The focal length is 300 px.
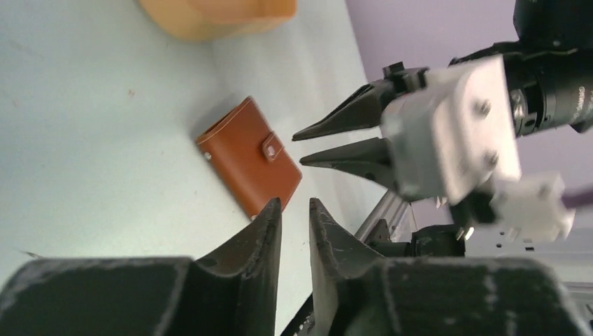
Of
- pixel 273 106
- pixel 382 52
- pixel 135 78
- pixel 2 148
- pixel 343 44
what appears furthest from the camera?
pixel 382 52

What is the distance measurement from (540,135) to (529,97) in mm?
521

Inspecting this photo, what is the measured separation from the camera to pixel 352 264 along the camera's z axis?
0.07 m

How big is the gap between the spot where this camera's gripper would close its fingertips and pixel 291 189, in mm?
165

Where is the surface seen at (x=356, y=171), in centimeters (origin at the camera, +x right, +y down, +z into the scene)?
(4.4, 0.2, 22.3)

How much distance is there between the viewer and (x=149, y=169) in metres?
0.22

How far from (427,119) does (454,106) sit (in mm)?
11

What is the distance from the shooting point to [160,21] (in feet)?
0.75

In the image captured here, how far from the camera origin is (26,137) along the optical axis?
0.533 feet

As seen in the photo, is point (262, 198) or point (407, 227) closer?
point (262, 198)

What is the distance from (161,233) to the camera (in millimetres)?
216

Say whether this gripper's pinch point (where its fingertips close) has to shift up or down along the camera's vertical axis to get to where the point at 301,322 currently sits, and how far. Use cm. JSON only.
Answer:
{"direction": "down", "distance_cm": 14.9}

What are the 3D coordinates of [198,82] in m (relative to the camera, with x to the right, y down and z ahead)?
(-0.089, -0.077, 0.267)

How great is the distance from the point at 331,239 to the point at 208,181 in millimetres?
187

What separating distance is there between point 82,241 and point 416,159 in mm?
188

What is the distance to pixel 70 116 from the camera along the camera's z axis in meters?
0.18

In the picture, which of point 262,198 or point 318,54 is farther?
point 318,54

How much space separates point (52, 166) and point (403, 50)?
658 mm

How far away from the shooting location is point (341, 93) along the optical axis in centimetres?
52.3

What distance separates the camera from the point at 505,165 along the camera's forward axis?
0.12 metres

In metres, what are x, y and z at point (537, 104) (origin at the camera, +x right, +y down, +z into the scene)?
(0.140, -0.038, 0.174)

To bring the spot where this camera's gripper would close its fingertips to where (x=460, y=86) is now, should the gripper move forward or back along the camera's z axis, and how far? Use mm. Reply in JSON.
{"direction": "back", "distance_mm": 41}

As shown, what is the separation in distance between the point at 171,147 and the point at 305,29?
0.31 m

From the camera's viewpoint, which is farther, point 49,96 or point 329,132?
point 329,132

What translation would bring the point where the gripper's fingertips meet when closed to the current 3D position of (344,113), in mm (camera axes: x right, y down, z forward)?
(34, -57, 64)

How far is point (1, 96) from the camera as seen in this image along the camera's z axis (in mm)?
157

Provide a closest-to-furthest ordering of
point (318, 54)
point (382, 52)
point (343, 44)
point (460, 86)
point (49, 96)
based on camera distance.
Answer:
point (460, 86), point (49, 96), point (318, 54), point (343, 44), point (382, 52)
